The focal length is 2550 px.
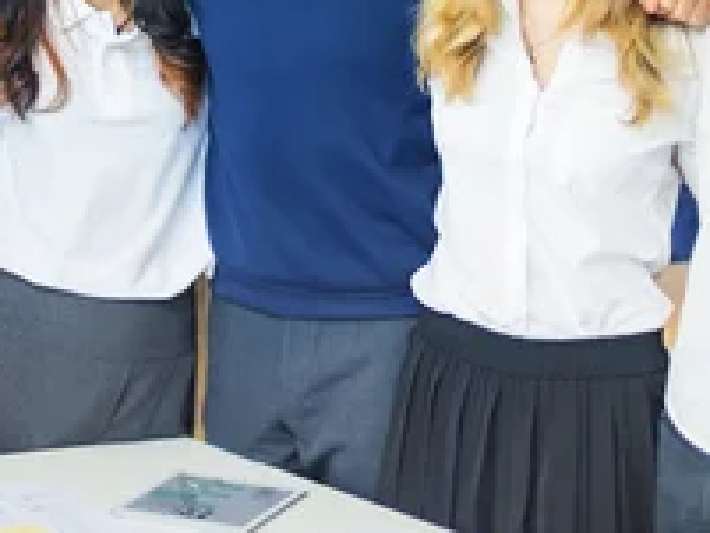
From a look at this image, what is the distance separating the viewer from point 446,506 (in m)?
3.03

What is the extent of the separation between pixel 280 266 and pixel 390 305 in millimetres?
142

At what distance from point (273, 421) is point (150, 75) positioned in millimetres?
461

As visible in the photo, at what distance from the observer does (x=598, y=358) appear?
295 cm

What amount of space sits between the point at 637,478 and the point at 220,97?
2.26ft

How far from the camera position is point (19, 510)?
8.74ft

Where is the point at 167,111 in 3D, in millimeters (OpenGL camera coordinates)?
(-233, 194, -3189)

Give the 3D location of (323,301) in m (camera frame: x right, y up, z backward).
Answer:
(-0.04, -0.04, -3.15)

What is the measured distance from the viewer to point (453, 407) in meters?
2.99

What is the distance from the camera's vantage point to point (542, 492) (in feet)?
9.80

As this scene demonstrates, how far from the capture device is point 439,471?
3.01 metres

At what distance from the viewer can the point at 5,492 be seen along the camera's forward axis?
2.73 metres

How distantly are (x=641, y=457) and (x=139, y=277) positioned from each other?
651 millimetres

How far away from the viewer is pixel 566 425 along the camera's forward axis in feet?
9.68

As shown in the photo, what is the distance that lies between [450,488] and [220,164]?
0.51m

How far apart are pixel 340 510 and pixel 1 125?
76 centimetres

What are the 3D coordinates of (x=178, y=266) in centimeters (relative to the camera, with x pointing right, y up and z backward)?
(-22, 0, -321)

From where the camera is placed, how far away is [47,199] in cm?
316
